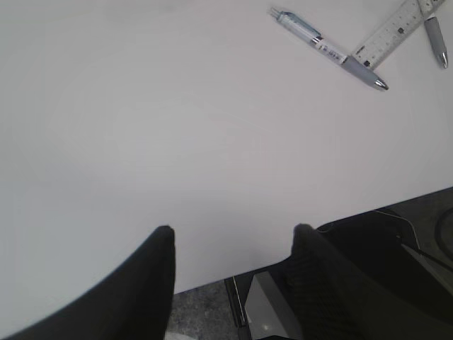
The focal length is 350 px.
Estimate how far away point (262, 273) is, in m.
0.936
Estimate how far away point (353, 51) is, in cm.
37.7
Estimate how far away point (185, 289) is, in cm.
35.2
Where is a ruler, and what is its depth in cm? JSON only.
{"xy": [376, 47], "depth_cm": 37.6}
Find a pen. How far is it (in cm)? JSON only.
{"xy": [287, 19], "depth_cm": 36.6}
